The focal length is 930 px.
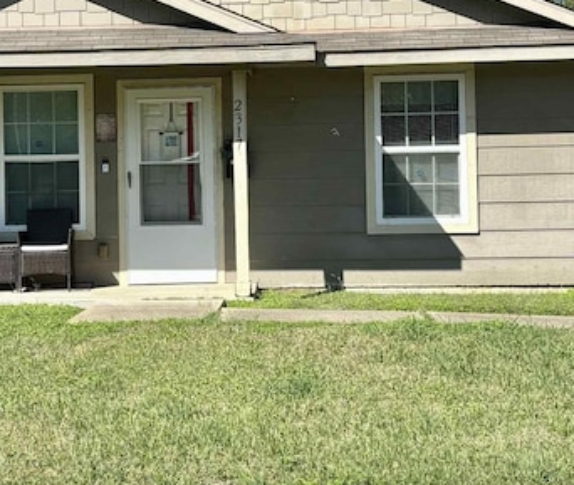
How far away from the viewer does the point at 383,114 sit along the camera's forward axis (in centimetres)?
1007

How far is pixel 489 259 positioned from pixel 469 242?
0.91 feet

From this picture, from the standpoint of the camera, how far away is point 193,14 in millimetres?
9109

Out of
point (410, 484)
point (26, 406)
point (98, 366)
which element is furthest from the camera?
point (98, 366)

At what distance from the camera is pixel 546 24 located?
1017 centimetres

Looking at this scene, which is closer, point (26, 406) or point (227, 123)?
point (26, 406)

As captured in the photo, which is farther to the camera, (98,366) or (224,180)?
(224,180)

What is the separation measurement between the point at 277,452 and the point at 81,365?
89.7 inches

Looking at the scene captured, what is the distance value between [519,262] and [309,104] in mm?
2790

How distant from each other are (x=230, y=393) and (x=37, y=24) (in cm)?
543

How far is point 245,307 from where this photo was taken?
8695 millimetres

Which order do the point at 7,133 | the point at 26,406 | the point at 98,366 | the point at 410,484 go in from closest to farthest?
the point at 410,484
the point at 26,406
the point at 98,366
the point at 7,133

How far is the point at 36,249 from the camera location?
9.45 meters

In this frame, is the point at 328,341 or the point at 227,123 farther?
the point at 227,123

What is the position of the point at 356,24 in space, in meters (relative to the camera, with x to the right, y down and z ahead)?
(0.78, -2.44, 10.35)

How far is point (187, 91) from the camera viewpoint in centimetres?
991

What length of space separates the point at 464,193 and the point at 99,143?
155 inches

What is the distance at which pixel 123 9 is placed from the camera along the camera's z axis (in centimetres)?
942

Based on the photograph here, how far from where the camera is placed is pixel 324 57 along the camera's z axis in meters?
9.37

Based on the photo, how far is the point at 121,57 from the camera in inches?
336

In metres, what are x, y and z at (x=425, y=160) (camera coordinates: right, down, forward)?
(1.48, -0.89, 10.14)

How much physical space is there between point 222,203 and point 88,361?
386 cm

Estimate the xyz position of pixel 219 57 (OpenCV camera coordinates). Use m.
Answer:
(-0.63, -1.73, 8.59)
